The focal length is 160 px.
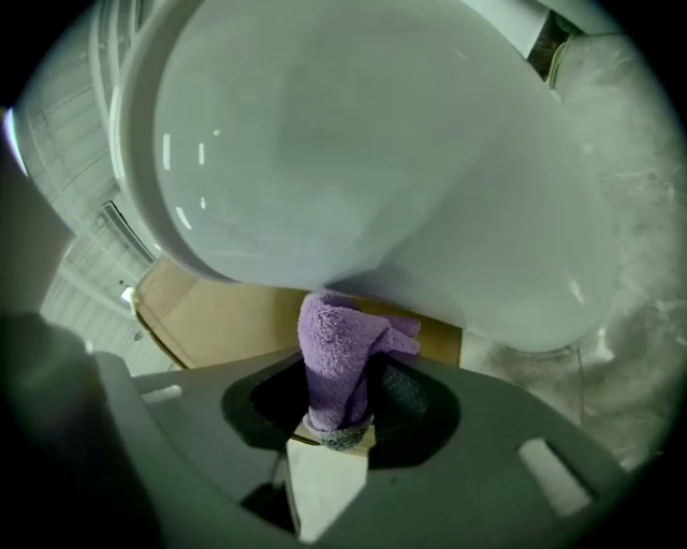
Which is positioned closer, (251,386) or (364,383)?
(251,386)

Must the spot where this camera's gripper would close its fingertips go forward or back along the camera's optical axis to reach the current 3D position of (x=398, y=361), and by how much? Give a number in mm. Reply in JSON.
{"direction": "back", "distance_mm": 38}

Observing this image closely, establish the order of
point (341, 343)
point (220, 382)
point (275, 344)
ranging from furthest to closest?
point (275, 344)
point (341, 343)
point (220, 382)

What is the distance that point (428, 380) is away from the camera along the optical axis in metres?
0.052

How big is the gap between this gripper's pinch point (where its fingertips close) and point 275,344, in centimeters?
16.2

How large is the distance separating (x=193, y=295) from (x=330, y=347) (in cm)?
29.9

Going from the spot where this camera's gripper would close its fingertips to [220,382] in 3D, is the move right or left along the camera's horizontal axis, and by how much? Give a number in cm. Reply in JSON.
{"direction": "left", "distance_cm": 3.7}

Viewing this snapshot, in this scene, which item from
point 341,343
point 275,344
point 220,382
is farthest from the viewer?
point 275,344

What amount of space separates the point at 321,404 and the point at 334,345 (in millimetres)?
41

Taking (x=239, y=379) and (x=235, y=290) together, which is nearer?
(x=239, y=379)

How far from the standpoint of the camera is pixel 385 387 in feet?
0.243

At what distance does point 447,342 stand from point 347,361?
32.2 centimetres

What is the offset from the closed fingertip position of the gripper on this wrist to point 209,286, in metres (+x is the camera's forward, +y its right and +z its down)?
(0.132, -0.228, -0.023)

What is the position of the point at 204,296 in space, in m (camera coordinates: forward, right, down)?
(0.228, -0.240, 0.047)

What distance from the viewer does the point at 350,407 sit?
0.250 feet

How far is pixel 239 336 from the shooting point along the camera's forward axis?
21.4 cm

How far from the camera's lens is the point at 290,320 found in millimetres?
247

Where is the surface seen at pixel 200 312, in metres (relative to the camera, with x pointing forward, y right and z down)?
(0.213, -0.237, 0.071)

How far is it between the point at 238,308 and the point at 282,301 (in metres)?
0.075

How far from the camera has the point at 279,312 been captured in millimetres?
249

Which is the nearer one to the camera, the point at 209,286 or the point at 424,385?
the point at 424,385

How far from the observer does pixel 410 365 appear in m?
0.064

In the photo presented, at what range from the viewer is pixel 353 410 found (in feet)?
0.250

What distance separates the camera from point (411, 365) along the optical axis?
0.064 metres

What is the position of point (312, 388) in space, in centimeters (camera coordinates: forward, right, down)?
(7.5, -1.6, 6.4)

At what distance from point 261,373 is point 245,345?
20.6 centimetres
